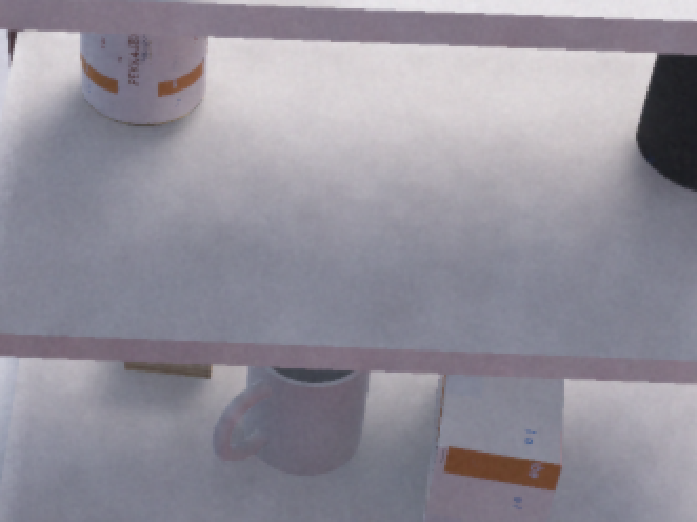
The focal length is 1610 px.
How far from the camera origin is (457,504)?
867 mm

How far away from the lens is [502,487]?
852 mm

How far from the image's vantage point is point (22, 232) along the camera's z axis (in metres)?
0.76

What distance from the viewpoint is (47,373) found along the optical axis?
943 millimetres

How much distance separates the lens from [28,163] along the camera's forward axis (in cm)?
79.7

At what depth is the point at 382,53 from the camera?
2.903 ft

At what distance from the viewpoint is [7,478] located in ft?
2.91
